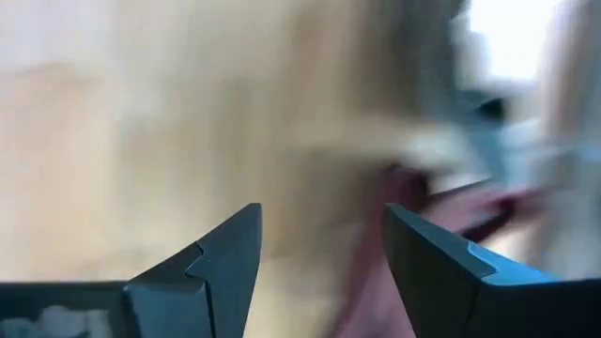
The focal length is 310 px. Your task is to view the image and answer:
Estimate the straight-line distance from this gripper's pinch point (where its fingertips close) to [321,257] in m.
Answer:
0.204

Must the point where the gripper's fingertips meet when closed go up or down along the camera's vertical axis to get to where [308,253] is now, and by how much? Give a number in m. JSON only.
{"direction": "down", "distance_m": 0.063}

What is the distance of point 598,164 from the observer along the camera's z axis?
0.369m

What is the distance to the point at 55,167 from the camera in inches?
8.12

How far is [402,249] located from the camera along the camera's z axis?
90 millimetres

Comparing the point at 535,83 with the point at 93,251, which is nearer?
the point at 93,251

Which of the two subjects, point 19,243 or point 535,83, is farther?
point 535,83

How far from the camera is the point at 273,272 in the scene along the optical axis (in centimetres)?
28.4

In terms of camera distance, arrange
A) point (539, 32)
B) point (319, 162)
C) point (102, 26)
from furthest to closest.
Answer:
point (539, 32) → point (319, 162) → point (102, 26)

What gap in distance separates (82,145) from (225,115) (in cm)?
10.1

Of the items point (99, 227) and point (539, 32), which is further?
point (539, 32)

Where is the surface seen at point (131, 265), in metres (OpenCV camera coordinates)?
(-0.131, 0.074, 0.236)

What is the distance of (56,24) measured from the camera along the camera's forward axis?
19.3 cm

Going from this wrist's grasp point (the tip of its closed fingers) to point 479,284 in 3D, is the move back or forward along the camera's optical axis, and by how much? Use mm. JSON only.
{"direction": "back", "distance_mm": 51}

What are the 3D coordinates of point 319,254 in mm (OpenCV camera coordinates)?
(20, 83, 299)

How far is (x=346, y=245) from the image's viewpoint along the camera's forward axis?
1.015 ft

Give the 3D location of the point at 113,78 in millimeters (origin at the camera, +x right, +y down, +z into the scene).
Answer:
(-129, -64, 209)

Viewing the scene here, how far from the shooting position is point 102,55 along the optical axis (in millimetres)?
205

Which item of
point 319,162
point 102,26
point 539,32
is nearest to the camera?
point 102,26

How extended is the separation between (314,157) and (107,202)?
6.60 inches

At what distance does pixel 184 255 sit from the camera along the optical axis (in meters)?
0.067

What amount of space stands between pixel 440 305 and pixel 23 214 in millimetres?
258

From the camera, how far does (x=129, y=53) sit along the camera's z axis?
0.689ft

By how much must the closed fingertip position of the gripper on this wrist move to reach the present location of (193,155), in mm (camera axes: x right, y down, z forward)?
(-94, -30, 129)

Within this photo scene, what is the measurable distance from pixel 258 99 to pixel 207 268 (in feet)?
0.667

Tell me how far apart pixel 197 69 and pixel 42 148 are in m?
0.116
